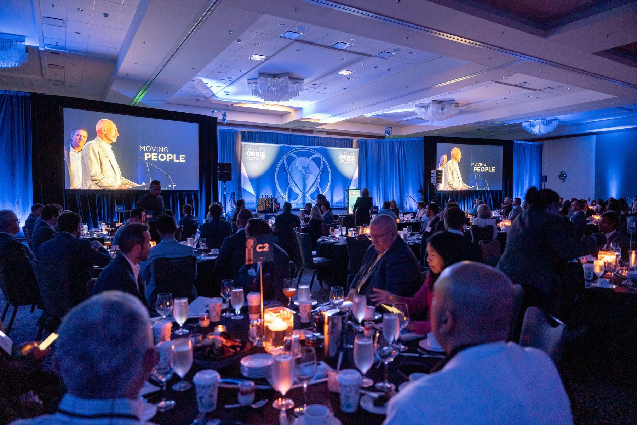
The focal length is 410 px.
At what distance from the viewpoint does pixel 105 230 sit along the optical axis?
7418 mm

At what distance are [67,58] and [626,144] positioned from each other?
18803 millimetres

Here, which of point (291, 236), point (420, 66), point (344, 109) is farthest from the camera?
point (344, 109)

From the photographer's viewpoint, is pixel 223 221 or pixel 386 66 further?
pixel 386 66

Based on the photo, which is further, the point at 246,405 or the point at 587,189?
the point at 587,189

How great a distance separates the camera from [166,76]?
338 inches

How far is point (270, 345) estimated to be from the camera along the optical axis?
1.96 meters

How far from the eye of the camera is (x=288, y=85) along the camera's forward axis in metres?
9.76

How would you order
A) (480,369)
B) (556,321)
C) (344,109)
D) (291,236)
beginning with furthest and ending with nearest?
1. (344,109)
2. (291,236)
3. (556,321)
4. (480,369)

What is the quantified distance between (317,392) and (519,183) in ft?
65.2

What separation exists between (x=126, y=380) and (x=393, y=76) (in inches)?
397

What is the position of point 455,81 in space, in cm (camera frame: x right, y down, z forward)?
(315, -300, 949)

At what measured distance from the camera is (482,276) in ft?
3.79

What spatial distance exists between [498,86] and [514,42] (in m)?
4.44

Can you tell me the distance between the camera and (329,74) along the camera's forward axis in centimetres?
977

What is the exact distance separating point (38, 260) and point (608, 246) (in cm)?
613

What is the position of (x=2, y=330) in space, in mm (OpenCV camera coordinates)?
(-1777, 662, 2324)

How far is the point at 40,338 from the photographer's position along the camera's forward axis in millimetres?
4102

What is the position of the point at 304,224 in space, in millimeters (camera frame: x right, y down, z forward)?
(-332, 267, 9586)

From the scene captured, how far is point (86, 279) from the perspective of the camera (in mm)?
4098

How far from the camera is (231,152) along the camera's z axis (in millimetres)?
14438

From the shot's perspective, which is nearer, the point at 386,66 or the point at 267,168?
the point at 386,66

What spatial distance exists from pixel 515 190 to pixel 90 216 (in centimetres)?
1733
